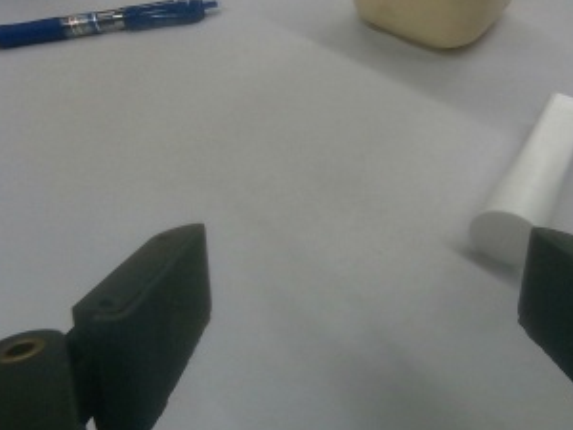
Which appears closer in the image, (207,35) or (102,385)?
(102,385)

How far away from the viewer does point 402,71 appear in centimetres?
23.0

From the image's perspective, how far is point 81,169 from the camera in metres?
0.201

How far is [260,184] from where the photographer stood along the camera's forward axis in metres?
0.188

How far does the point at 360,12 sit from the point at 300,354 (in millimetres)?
208

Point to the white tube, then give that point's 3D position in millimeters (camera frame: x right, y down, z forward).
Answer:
[531, 176], at (92, -14, 147)

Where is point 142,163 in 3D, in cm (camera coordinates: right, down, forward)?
(-6.7, -2.4, 20.1)

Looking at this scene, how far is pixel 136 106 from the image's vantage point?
226 mm

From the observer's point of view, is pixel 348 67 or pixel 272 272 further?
pixel 348 67

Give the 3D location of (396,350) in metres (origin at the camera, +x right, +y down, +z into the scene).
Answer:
(0.038, 0.047, 0.140)

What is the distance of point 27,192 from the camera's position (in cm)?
19.5

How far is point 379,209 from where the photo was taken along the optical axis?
0.576ft

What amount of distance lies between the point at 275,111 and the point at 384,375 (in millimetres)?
139

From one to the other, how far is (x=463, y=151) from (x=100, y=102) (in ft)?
0.619

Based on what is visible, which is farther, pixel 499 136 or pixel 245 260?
pixel 499 136

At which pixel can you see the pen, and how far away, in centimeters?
(90, 23), 26.6 centimeters

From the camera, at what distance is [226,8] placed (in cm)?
28.0

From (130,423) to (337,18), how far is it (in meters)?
0.262

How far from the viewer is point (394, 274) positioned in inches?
6.19
